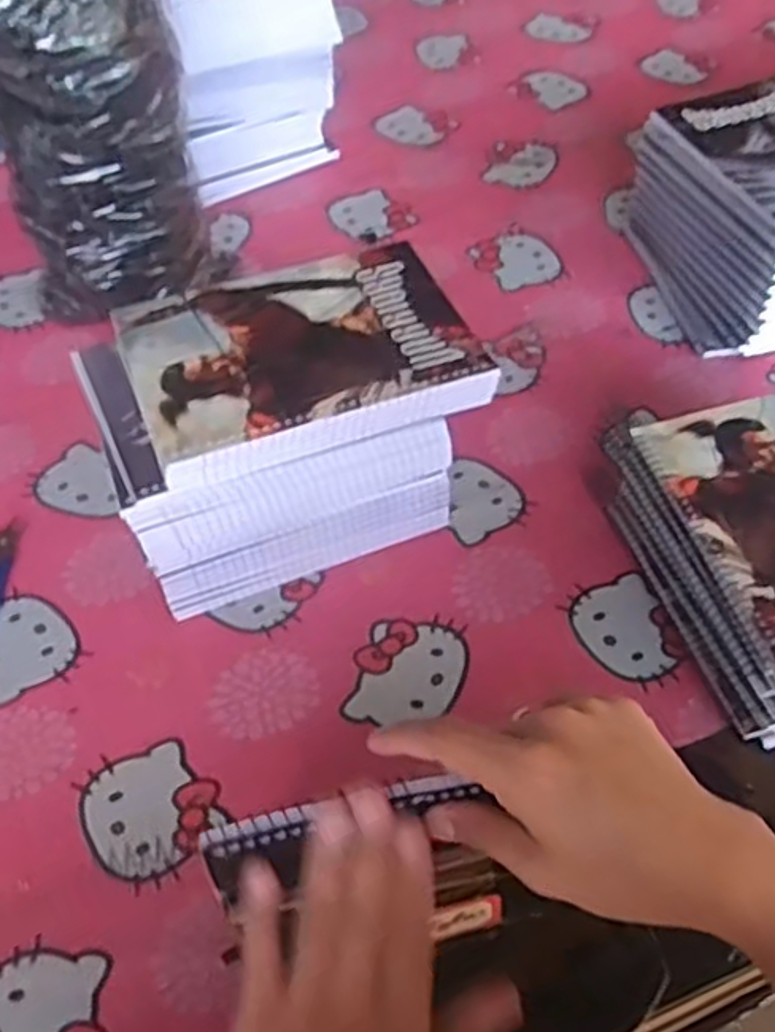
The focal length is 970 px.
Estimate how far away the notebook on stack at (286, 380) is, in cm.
58.2
